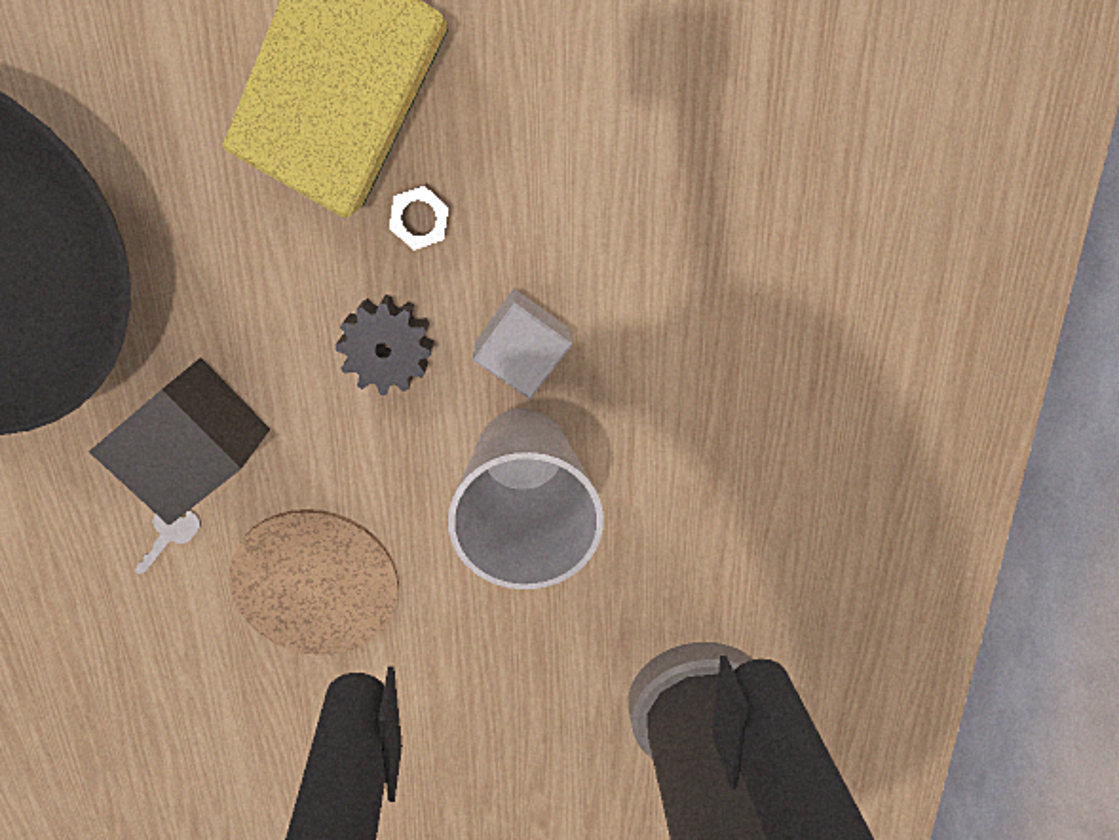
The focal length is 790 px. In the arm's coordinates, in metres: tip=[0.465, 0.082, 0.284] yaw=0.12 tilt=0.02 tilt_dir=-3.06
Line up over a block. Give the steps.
Block: at (521, 344)
Going straight down, the gripper lands at: (528, 353)
Error right in the image ≈ -0.003 m
Error up in the image ≈ 0.004 m
Image right, in the arm's axes = (cos(yaw), sin(yaw)) = (cos(0.12), sin(0.12)) = (0.993, 0.120)
Image up, in the arm's axes = (-sin(yaw), cos(yaw)) = (-0.120, 0.993)
Move = error right * image right + error up * image up = -0.003 * (0.993, 0.120) + 0.004 * (-0.120, 0.993) = (-0.003, 0.004) m
Goal = tip + move = (0.465, 0.082) + (-0.003, 0.004) = (0.462, 0.086) m
Distance to move = sqrt((-0.003)^2 + 0.004^2) = 0.005 m
Lined up before the move (within 0.02 m)? 0.005 < 0.02, so yes
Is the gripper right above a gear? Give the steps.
Gear: at (379, 356)
Going straight down, the gripper lands at: (528, 353)
Error right in the image ≈ -0.074 m
Error up in the image ≈ -0.005 m
Image right, in the arm's axes = (cos(yaw), sin(yaw)) = (cos(0.12), sin(0.12)) = (0.993, 0.120)
Image up, in the arm's axes = (-sin(yaw), cos(yaw)) = (-0.120, 0.993)
Move = error right * image right + error up * image up = -0.074 * (0.993, 0.120) + (-0.005) * (-0.120, 0.993) = (-0.073, -0.014) m
Goal = tip + move = (0.465, 0.082) + (-0.073, -0.014) = (0.392, 0.068) m
Distance to move = sqrt((-0.073)^2 + (-0.014)^2) = 0.074 m
Lined up (within 0.02 m)? 0.074 >= 0.02, so no
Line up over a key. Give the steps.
Key: at (171, 534)
Going straight down, the gripper lands at: (528, 353)
Error right in the image ≈ -0.205 m
Error up in the image ≈ -0.113 m
Image right, in the arm's axes = (cos(yaw), sin(yaw)) = (cos(0.12), sin(0.12)) = (0.993, 0.120)
Image up, in the arm's axes = (-sin(yaw), cos(yaw)) = (-0.120, 0.993)
Move = error right * image right + error up * image up = -0.205 * (0.993, 0.120) + (-0.113) * (-0.120, 0.993) = (-0.190, -0.137) m
Goal = tip + move = (0.465, 0.082) + (-0.190, -0.137) = (0.275, -0.055) m
Distance to move = sqrt((-0.190)^2 + (-0.137)^2) = 0.234 m
Lined up before the move (within 0.02 m)? 0.234 >= 0.02, so no
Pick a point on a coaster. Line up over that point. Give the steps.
Coaster: at (314, 582)
Going straight down, the gripper lands at: (528, 353)
Error right in the image ≈ -0.127 m
Error up in the image ≈ -0.147 m
Image right, in the arm's axes = (cos(yaw), sin(yaw)) = (cos(0.12), sin(0.12)) = (0.993, 0.120)
Image up, in the arm's axes = (-sin(yaw), cos(yaw)) = (-0.120, 0.993)
Move = error right * image right + error up * image up = -0.127 * (0.993, 0.120) + (-0.147) * (-0.120, 0.993) = (-0.108, -0.161) m
Goal = tip + move = (0.465, 0.082) + (-0.108, -0.161) = (0.357, -0.079) m
Distance to move = sqrt((-0.108)^2 + (-0.161)^2) = 0.194 m
Lined up before the move (within 0.02 m)? 0.194 >= 0.02, so no
